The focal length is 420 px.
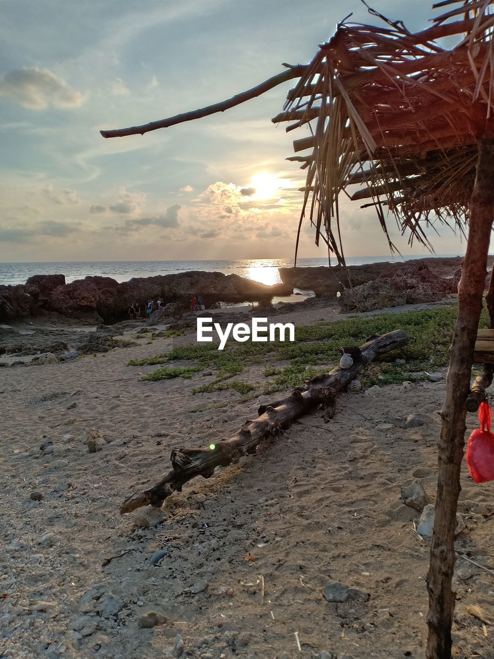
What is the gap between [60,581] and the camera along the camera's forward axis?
144 inches

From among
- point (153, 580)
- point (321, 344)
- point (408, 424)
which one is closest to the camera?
point (153, 580)

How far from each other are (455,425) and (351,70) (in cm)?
209

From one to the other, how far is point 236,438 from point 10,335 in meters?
19.7

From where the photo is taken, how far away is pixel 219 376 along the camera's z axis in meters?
10.1

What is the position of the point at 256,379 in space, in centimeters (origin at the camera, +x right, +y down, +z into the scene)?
(20, 110, 927)

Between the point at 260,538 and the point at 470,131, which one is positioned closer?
the point at 470,131

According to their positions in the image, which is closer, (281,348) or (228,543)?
(228,543)

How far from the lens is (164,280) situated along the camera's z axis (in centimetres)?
3472

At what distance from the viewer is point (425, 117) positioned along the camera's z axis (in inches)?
96.4

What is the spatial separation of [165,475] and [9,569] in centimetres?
167

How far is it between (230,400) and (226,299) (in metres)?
28.6

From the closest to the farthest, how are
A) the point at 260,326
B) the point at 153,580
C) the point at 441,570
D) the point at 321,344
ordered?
the point at 441,570
the point at 153,580
the point at 321,344
the point at 260,326

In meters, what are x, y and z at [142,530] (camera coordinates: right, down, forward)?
(-1.06, 2.05, 4.30)

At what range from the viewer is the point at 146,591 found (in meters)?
3.44

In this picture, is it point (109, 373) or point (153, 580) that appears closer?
point (153, 580)

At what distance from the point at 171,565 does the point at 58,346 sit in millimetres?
15088

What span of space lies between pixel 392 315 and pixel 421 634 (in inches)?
521

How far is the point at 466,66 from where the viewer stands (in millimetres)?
2201

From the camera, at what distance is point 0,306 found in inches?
992

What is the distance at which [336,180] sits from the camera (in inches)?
97.1

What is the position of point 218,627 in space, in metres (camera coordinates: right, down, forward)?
(-0.20, 2.12, 3.01)

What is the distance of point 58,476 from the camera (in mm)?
5742
